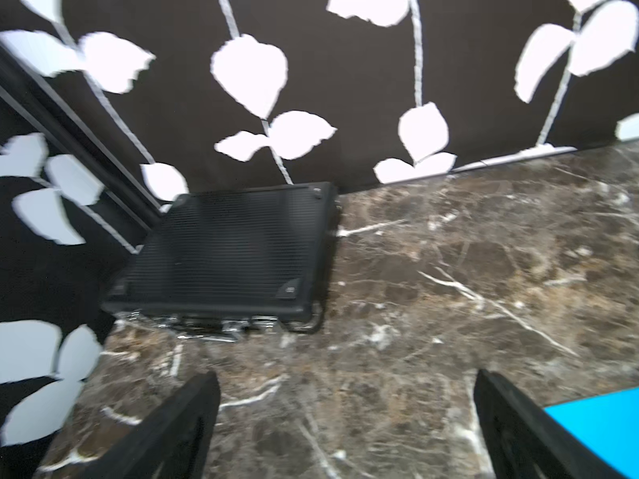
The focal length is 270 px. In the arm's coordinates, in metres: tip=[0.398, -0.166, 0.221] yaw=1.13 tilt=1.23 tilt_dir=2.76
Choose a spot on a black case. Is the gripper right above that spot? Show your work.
Black case: pixel (234, 258)
Where the gripper would land: (388, 455)
Error right in the picture ≈ -0.171 m
Error up in the picture ≈ 0.186 m
Picture right, in the arm's axes = (cos(yaw), sin(yaw)) = (cos(1.13), sin(1.13)) = (0.427, 0.904)
Picture up, in the arm's axes = (-sin(yaw), cos(yaw)) = (-0.904, 0.427)
Move = error right · picture right + error up · picture up = -0.171 · (0.427, 0.904) + 0.186 · (-0.904, 0.427) = (-0.241, -0.075) m
New position = tip + move = (0.398, -0.166) + (-0.241, -0.075) = (0.157, -0.241) m
Distance to move = √((-0.241)² + (-0.075)²) = 0.252 m
Lined up (within 0.02 m)? 0.252 ≥ 0.02, so no
